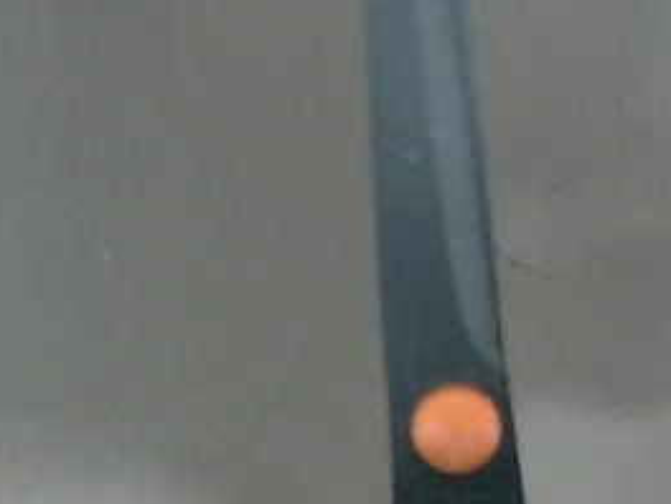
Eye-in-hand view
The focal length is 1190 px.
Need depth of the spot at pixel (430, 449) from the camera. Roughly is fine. 137 millimetres
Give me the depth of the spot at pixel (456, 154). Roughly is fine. 139 millimetres
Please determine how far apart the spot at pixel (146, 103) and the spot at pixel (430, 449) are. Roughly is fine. 103 millimetres
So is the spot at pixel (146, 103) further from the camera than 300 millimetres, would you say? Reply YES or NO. NO
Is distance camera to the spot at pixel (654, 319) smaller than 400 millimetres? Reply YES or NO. YES
